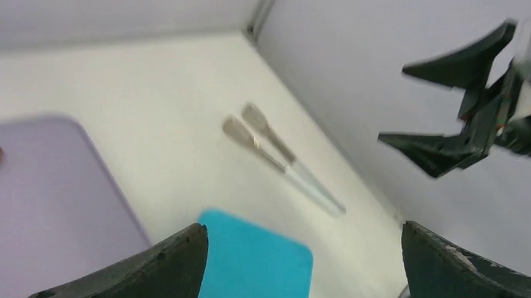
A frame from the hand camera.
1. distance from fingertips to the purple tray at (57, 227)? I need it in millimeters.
414
